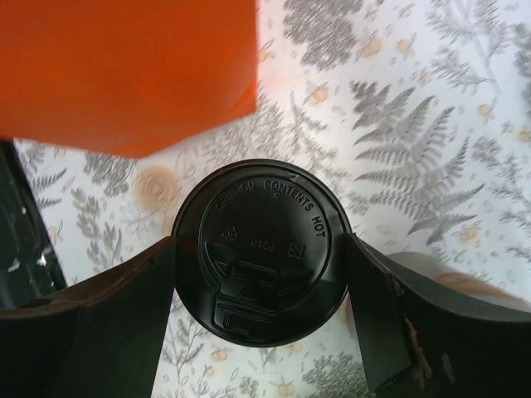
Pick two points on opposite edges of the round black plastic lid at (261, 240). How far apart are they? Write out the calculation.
Actual size ≈ 8.6 cm
Edges: (261, 160), (261, 346)
Apparent size = 346 - 160 = 186 px
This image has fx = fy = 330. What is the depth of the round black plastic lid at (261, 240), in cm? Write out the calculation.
Depth = focal length * actual size / apparent size = 330 * 8.6 / 186 = 15.3 cm
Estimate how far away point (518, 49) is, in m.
0.27
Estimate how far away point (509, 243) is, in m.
0.28
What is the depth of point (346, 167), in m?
0.28
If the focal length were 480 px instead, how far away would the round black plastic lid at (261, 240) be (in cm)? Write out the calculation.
Depth = focal length * actual size / apparent size = 480 * 8.6 / 186 = 22.2 cm
